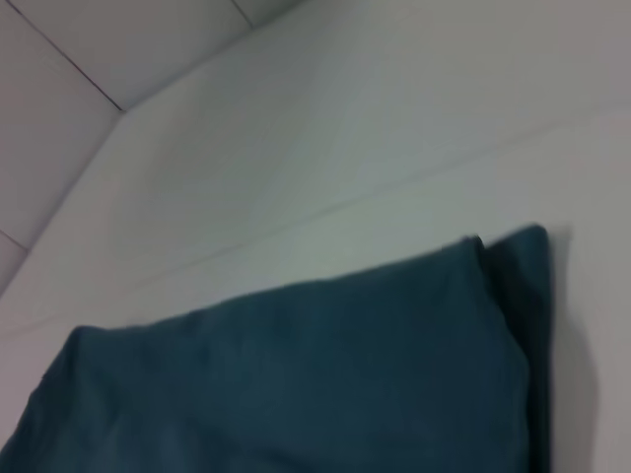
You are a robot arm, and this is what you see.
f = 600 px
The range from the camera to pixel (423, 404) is 31 cm.
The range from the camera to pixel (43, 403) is 59 cm.
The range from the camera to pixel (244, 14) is 102 cm.
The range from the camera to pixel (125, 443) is 47 cm.
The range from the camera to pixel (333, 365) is 37 cm.
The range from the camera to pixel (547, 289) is 31 cm.
